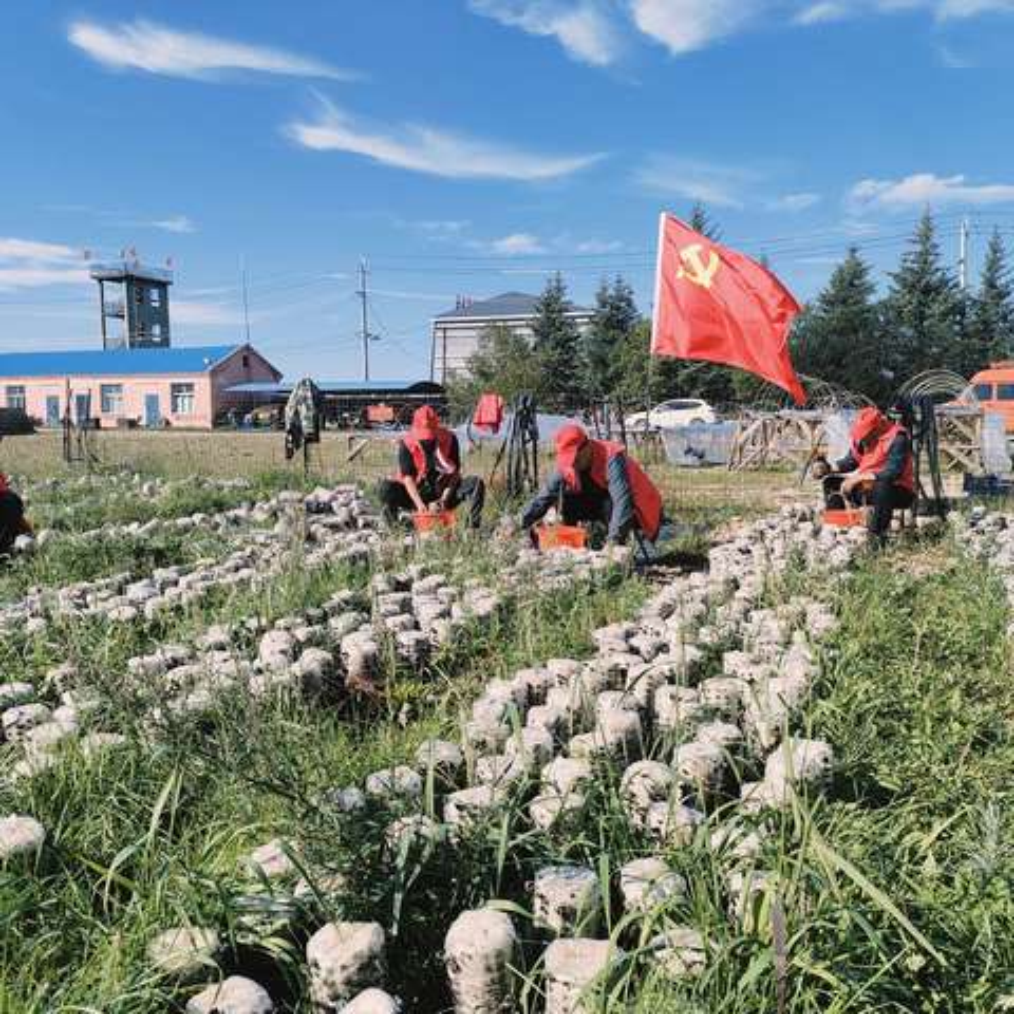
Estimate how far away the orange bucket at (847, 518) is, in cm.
832.0
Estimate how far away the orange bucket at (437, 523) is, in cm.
793.6
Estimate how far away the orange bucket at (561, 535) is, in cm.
716.0
